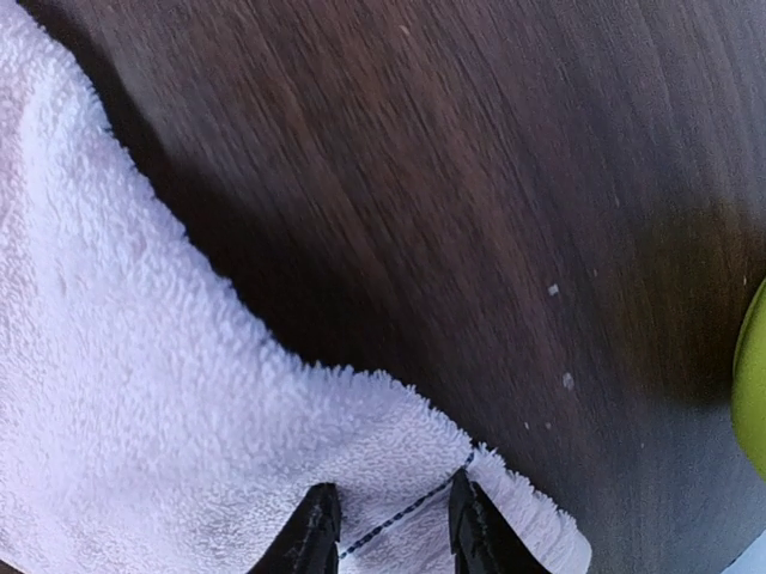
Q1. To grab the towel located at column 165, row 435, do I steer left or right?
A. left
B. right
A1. A.

